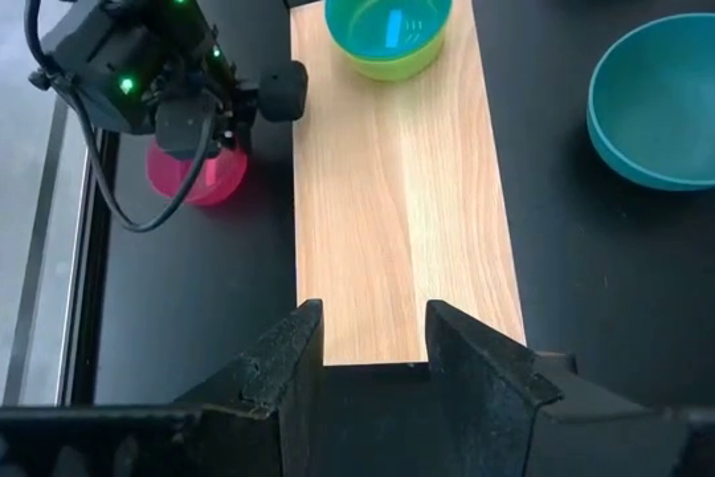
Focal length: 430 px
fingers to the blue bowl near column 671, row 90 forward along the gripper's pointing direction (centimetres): 33
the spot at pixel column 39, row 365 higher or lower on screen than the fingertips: lower
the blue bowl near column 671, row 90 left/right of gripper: right
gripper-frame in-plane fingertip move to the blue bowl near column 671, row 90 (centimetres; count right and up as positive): (30, 5)
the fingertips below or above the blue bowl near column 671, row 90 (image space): below
